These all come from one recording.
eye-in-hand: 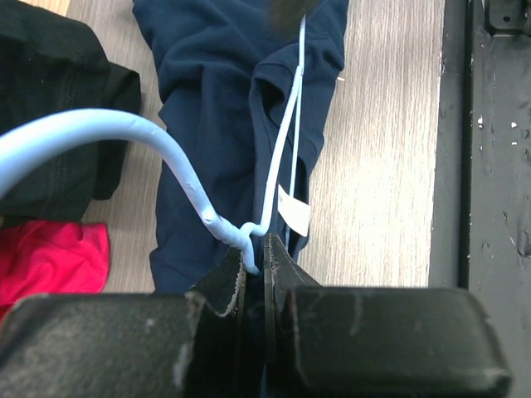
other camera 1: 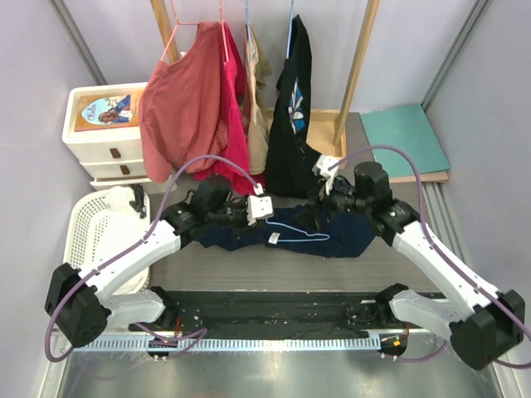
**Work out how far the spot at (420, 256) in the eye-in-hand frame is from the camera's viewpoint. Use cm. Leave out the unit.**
29.4

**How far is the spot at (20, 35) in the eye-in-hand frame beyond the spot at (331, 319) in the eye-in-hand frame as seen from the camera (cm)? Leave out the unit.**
12.2

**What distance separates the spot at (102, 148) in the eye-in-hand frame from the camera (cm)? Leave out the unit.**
32.6

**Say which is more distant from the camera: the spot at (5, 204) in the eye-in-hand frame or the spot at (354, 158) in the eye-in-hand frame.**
spot at (354, 158) in the eye-in-hand frame

